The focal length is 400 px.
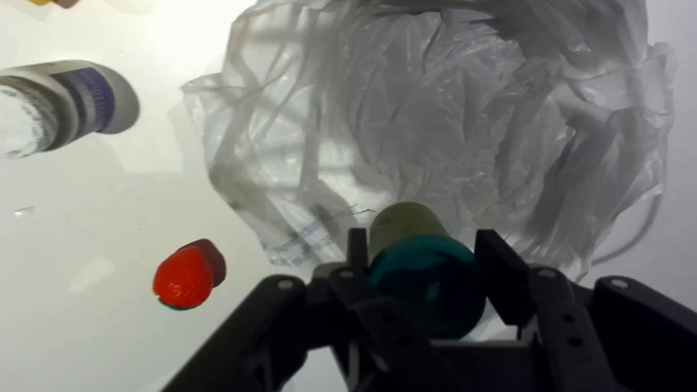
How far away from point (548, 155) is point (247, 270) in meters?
0.266

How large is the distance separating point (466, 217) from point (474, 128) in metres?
0.075

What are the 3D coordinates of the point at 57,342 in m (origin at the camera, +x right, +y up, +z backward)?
(-0.266, -0.131, -0.364)

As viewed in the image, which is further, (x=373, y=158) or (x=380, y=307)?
(x=373, y=158)

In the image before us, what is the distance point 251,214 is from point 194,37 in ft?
0.420

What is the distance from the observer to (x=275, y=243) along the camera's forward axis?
9.95 inches

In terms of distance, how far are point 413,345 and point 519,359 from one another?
0.085 feet

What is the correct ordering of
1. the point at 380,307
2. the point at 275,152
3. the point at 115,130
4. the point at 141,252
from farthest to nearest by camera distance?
the point at 141,252, the point at 115,130, the point at 275,152, the point at 380,307

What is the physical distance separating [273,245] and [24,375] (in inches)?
12.28

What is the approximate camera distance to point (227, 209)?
32.5 cm

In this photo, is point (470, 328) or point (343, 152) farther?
point (343, 152)

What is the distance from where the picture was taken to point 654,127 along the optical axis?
27.1cm

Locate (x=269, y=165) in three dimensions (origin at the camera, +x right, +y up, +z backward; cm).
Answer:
(-5.0, 2.1, -24.8)

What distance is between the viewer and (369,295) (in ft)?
0.369

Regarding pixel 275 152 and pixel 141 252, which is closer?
pixel 275 152

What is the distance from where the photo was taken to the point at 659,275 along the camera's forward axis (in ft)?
1.332

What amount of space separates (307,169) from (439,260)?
12.9 centimetres

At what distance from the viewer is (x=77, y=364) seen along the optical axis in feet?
1.233

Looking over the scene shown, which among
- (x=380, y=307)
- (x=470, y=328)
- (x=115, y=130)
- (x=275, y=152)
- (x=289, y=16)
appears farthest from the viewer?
(x=115, y=130)

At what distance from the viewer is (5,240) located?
0.318 meters

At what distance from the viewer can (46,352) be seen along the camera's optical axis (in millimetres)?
366

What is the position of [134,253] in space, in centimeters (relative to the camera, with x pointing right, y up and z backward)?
(-18.0, -4.5, -33.3)

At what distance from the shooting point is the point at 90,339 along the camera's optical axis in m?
0.366
